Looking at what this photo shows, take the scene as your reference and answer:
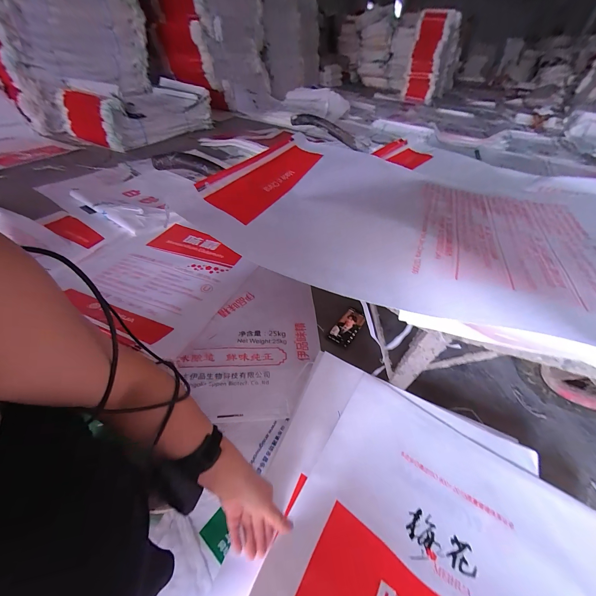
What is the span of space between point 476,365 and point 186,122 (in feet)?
8.157

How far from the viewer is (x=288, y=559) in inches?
17.60

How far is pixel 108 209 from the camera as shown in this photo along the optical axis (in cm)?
119.7

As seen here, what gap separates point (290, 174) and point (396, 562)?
30.81 inches

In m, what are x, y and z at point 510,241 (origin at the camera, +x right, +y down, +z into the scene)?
(0.343, -0.091, 0.431)

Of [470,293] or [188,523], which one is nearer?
[470,293]

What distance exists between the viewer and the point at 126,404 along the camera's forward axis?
32.3 centimetres

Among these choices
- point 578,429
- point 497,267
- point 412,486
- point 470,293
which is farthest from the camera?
point 578,429

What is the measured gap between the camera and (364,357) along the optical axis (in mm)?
764

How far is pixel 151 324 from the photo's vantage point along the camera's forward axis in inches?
30.64

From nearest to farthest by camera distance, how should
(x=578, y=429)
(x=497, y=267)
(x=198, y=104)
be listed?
(x=497, y=267), (x=578, y=429), (x=198, y=104)

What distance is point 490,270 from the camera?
353 millimetres

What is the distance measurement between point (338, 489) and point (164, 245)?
101.4cm

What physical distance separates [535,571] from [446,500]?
0.506ft

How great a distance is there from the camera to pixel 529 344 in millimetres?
335

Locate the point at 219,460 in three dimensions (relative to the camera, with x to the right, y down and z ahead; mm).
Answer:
(-125, 260, 426)

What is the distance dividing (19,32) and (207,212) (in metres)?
2.444

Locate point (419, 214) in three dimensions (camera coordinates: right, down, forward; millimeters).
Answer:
(217, -149, 475)

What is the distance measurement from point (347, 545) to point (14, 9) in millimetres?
2948

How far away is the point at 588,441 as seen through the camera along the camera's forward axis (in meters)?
0.679

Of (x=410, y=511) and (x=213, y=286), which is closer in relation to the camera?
(x=410, y=511)

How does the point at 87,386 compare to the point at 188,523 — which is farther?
the point at 188,523

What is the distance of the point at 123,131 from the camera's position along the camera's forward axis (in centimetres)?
181.0
